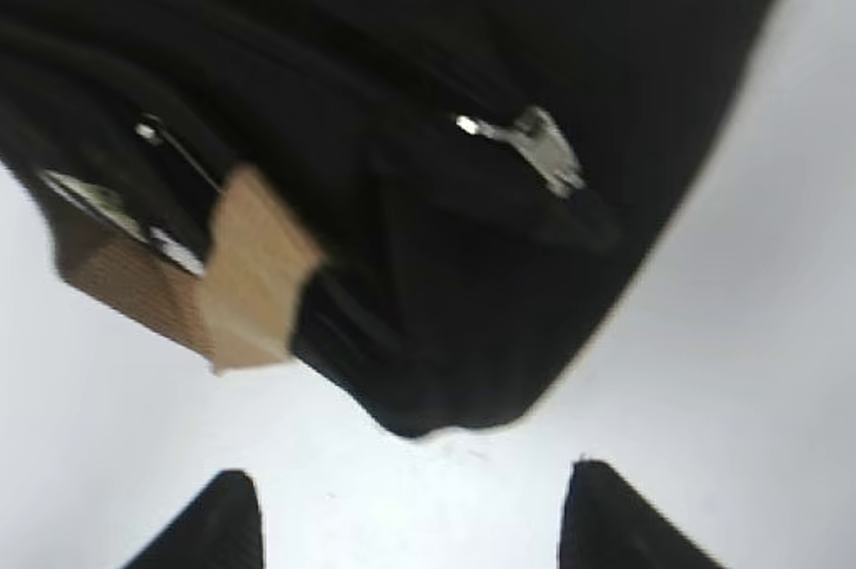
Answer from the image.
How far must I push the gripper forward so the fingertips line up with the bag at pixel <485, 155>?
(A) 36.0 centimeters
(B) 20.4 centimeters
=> B
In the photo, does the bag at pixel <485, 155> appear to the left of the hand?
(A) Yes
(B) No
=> B
